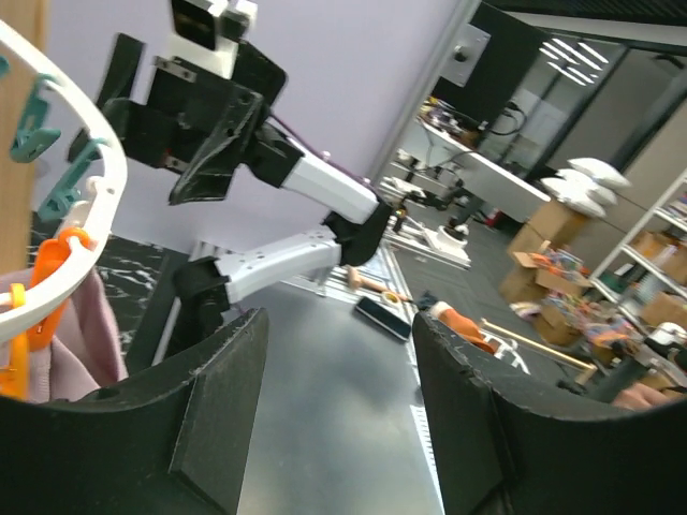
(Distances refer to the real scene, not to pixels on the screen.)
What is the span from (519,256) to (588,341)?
3.010 ft

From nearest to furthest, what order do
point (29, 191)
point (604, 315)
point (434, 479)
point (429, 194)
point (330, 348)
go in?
point (29, 191)
point (434, 479)
point (330, 348)
point (429, 194)
point (604, 315)

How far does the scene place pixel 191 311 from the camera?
59.9 centimetres

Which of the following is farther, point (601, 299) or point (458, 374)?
point (601, 299)

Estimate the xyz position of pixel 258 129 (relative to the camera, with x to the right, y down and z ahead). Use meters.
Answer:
(-0.098, -0.150, 0.473)

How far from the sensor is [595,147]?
483.2 centimetres

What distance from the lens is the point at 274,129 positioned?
0.51 meters

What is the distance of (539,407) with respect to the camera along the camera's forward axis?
0.06 m

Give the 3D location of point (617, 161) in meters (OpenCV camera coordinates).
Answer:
(2.966, -1.089, 4.506)

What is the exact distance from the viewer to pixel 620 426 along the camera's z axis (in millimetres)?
44

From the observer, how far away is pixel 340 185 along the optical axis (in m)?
0.60

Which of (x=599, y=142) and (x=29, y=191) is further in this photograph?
(x=599, y=142)

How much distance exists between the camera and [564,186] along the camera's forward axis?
4357 mm

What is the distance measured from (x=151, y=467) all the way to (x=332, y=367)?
0.75 m

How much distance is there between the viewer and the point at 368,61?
2.539 ft

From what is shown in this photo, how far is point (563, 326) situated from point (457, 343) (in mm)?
3868

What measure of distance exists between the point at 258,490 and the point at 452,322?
735mm
